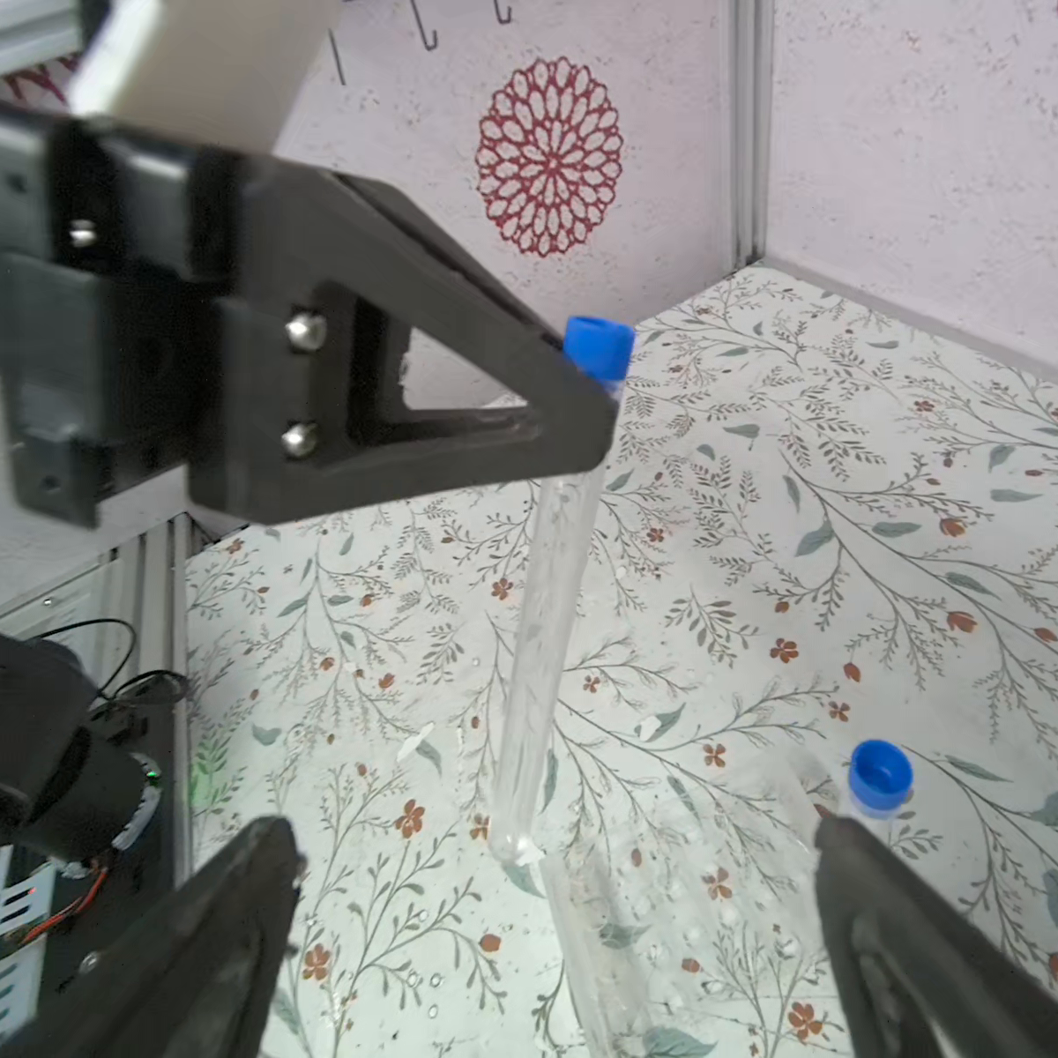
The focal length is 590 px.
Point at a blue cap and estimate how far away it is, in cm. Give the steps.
Position in the image: (600, 339)
Opposite edges: (564, 342), (629, 357)
Size in the image = sqrt((629 - 564)**2 + (357 - 342)**2) = 67 px
Physical size ~ 1.4 cm
Depth = focal length * physical size / size in the image = 590 * 1.4 / 67 = 12.3 cm
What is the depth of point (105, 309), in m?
0.094
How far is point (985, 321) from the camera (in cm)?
54.9
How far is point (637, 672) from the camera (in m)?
0.386
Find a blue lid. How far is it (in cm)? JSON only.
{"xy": [882, 777], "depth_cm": 16.5}
